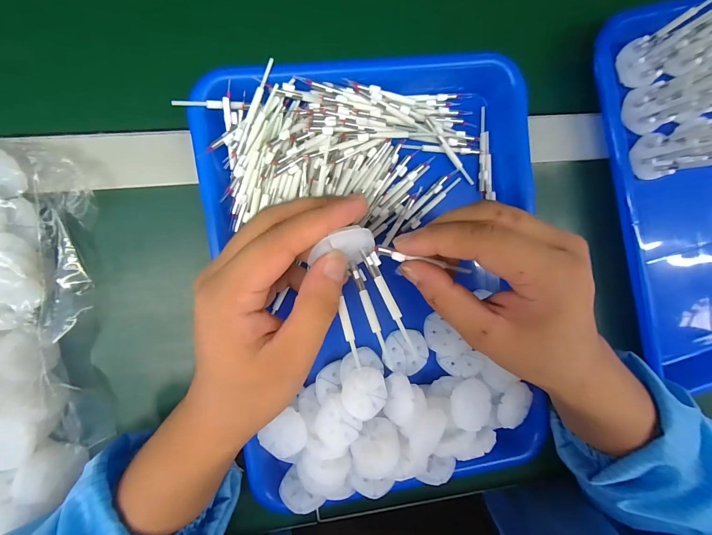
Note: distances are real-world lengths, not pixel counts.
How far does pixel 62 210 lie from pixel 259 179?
0.141 m

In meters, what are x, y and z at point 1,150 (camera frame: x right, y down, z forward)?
(-0.234, -0.077, 0.218)

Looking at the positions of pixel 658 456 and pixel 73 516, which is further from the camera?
pixel 658 456

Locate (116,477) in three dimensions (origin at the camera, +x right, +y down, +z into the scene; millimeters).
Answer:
(-149, 130, 205)

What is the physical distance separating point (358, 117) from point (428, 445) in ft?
0.840

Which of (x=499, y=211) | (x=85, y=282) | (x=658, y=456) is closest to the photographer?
(x=499, y=211)

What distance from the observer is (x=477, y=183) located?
27.9 cm

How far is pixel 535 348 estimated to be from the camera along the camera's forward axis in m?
0.186

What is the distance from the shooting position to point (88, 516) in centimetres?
19.2

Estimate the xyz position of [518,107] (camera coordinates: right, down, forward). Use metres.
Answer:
(0.127, -0.124, 0.257)

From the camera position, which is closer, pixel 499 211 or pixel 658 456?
pixel 499 211

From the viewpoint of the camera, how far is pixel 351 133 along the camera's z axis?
0.248 m

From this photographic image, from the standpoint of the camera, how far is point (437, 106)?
0.264m

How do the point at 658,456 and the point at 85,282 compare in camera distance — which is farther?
the point at 85,282

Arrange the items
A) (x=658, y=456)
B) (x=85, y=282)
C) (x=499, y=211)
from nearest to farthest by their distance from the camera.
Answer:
(x=499, y=211)
(x=658, y=456)
(x=85, y=282)

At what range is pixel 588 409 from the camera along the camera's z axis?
203 millimetres

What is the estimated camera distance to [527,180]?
0.260m

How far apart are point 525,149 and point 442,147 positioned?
6.4 centimetres

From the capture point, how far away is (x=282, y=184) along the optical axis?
0.785 feet

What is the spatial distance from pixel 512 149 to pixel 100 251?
0.328 meters

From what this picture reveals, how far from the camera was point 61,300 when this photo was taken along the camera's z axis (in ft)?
0.774

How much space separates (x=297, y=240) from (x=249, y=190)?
9.9cm

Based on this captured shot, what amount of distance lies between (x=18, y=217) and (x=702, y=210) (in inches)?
21.90
